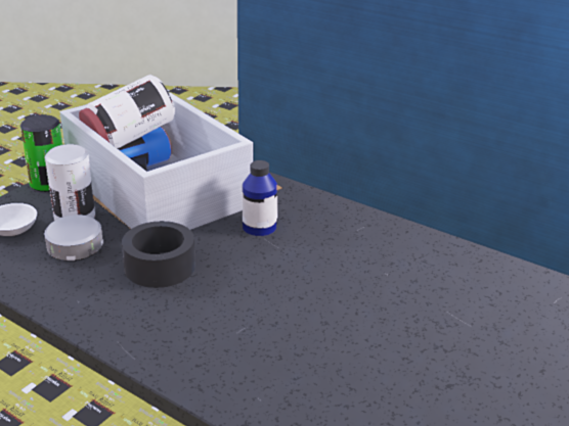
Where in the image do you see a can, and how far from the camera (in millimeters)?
[74, 238], 1156 millimeters

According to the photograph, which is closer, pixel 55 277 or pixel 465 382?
pixel 465 382

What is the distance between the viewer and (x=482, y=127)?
59.48 inches

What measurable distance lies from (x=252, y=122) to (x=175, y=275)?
0.803 meters

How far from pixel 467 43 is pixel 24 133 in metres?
0.818

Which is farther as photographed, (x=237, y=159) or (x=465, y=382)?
(x=237, y=159)

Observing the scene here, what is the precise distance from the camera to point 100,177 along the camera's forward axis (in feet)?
4.212

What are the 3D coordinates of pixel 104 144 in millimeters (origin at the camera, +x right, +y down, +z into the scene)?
(-289, -110, 1237)

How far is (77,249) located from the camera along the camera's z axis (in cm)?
115.4

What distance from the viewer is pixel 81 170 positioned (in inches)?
47.26

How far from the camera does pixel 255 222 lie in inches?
48.17

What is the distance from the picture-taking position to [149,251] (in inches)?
46.63

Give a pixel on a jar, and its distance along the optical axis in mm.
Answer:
[129, 111], 1294 mm

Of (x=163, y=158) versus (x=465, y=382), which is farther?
(x=163, y=158)

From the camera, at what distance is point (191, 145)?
1.395 meters

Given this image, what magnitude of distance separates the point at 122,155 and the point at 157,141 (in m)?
0.195

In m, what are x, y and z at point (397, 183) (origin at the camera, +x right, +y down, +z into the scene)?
(0.243, -0.064, 1.683)

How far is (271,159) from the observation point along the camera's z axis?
1.867 m

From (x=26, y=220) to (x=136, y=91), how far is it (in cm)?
28.3
